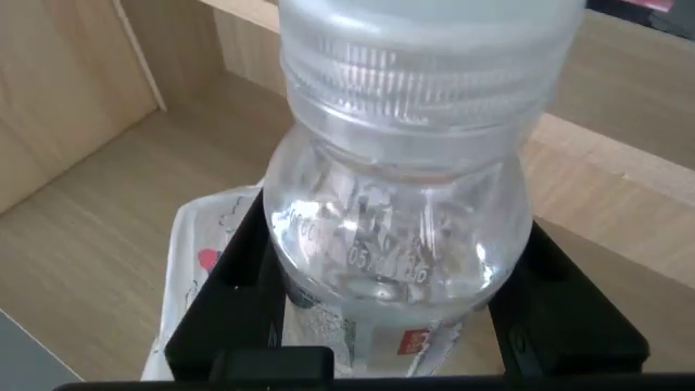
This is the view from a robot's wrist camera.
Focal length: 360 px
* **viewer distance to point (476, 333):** 38.5 cm
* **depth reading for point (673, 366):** 37.7 cm
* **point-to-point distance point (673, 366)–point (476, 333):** 21.3 cm
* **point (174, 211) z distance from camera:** 43.6 cm
